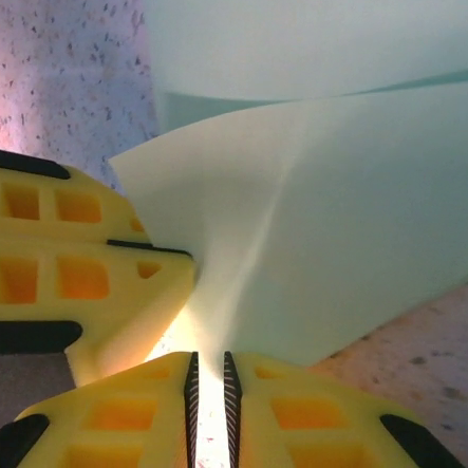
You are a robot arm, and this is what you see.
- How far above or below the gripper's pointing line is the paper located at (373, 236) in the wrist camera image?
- 3.9 centimeters up
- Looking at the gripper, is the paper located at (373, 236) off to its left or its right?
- right
